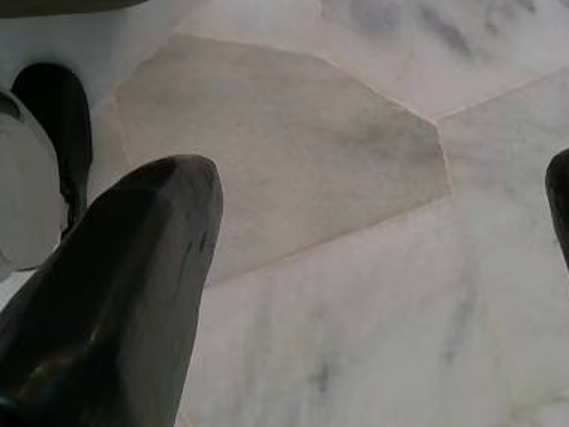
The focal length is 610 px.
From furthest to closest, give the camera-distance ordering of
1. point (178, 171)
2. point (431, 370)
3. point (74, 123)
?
point (431, 370)
point (74, 123)
point (178, 171)

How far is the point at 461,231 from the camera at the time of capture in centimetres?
68.6

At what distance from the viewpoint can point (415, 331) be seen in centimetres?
70.3

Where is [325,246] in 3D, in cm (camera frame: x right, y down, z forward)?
(4.4, 3.5, 65.9)

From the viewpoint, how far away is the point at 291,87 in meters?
0.615

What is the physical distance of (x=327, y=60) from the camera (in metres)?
0.615

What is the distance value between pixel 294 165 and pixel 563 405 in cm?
47.6

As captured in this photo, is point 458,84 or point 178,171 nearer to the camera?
point 178,171

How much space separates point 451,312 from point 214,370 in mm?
278

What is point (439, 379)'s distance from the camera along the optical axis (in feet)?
2.376

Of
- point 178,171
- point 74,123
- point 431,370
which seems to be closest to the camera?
point 178,171

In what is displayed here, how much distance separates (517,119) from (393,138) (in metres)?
0.150

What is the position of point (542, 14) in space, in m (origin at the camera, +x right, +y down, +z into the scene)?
(0.284, -0.220, 0.647)

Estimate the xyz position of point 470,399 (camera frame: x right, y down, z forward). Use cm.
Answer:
(22.6, 22.5, 73.9)

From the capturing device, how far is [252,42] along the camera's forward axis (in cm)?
59.7

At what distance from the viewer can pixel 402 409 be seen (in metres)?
0.723

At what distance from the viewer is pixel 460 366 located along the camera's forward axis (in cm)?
72.6

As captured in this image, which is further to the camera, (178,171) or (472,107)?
(472,107)

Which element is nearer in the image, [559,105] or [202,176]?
[202,176]

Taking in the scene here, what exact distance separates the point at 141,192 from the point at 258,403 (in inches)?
25.15

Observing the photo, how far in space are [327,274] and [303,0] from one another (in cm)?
28.9

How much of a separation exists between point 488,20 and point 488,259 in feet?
0.888

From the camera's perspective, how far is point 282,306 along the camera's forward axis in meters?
0.664
